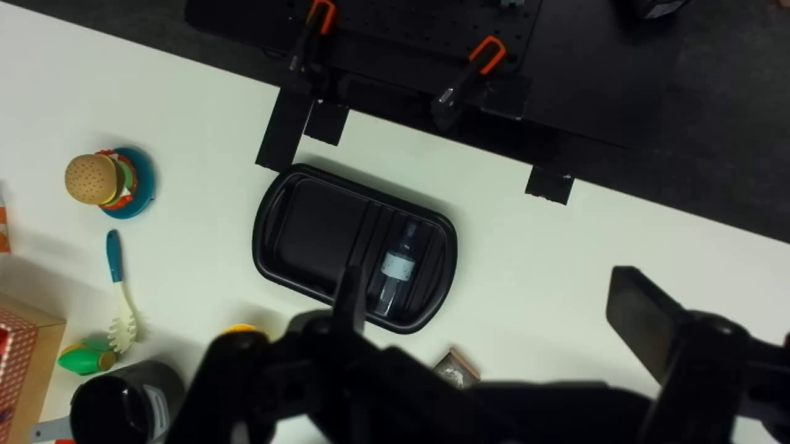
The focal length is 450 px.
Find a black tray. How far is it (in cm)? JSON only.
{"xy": [308, 231], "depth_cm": 59.6}
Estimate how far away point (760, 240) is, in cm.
50.5
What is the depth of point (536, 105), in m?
0.53
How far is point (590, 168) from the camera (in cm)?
127.2
